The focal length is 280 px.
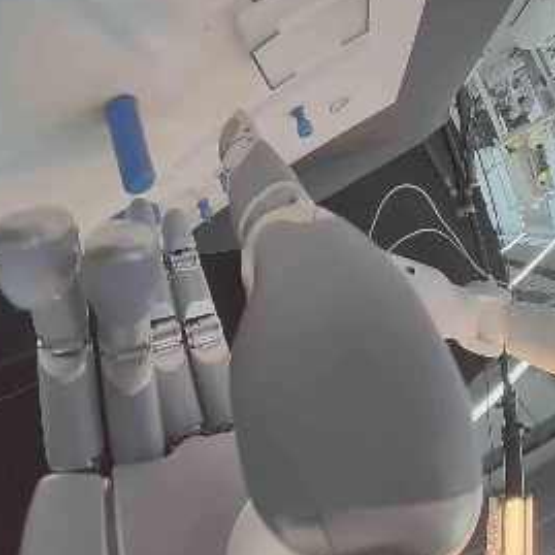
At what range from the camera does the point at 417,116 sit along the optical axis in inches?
17.12

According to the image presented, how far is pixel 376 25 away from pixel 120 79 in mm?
174

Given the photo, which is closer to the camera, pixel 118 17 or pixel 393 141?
pixel 118 17

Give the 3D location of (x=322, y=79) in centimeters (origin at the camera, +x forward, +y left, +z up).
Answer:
(20.1, -3.8, 12.7)

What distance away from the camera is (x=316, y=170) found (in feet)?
1.469

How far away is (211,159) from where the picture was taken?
241 mm

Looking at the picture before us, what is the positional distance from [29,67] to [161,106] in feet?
0.271

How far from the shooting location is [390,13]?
0.157m

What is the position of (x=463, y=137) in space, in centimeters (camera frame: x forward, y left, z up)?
(61.6, -49.9, 29.1)

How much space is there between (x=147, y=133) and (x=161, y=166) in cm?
4.8

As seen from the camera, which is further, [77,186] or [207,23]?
[77,186]

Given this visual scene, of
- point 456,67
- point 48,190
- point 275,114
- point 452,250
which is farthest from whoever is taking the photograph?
point 452,250

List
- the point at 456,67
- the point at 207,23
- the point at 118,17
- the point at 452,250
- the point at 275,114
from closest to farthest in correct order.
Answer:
1. the point at 118,17
2. the point at 207,23
3. the point at 275,114
4. the point at 456,67
5. the point at 452,250

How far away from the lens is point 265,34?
0.389 ft

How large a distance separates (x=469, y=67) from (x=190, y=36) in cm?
40.5

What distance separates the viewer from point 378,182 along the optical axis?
28.06 inches

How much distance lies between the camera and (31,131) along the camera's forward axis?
10.2 centimetres

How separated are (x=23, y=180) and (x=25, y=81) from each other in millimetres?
72

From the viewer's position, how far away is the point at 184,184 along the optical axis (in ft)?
0.854

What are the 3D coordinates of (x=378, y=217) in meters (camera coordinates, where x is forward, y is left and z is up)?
(0.716, -0.272, 0.126)

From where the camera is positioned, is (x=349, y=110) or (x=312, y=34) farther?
(x=349, y=110)

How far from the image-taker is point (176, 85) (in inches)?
5.52

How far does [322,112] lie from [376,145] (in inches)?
11.03
